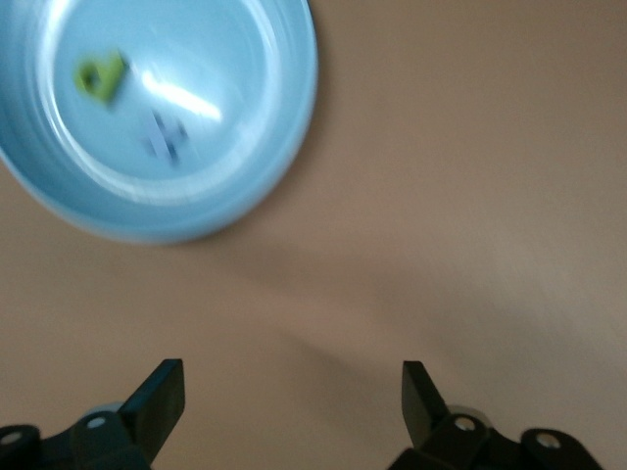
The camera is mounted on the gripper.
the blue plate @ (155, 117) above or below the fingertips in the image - above
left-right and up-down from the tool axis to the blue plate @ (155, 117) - left: 9 centimetres, then up: 13 centimetres
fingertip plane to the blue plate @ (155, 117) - 8 centimetres
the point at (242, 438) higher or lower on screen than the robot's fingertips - lower
